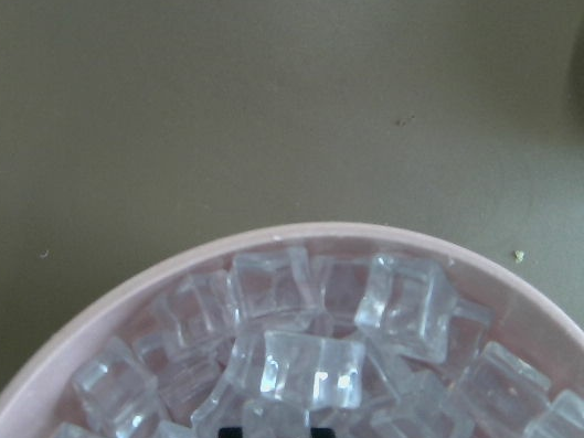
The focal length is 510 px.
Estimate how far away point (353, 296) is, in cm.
15.8
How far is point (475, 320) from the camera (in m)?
0.156
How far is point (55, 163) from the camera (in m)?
0.219
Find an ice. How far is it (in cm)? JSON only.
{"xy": [501, 390], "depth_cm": 15.4}
